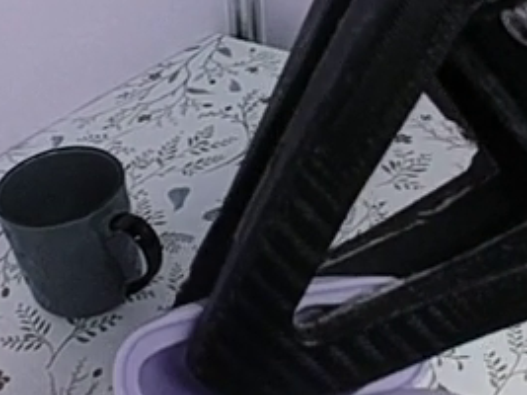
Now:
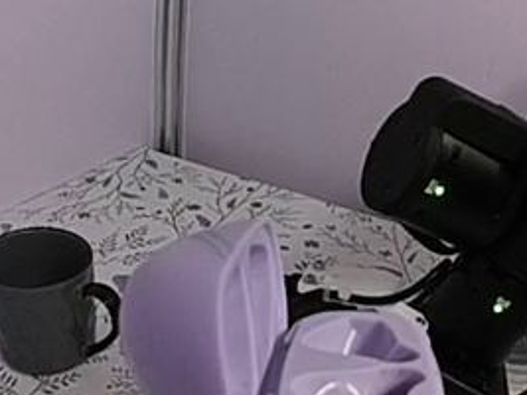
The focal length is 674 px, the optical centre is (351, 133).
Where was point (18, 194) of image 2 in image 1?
[72, 100]
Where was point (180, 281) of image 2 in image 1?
moved
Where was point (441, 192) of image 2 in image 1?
moved
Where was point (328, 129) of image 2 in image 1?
out of view
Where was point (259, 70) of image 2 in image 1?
out of view
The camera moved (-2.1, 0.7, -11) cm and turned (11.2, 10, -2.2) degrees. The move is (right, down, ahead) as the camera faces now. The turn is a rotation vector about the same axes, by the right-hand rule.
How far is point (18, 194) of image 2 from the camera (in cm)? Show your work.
Same point in image 1: (72, 100)
Lens distortion: too large to triangulate
Depth ~ 70.6 cm
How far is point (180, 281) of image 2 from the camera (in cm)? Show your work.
Same point in image 1: it moved, so can't triangulate
Depth ~ 7.8 cm
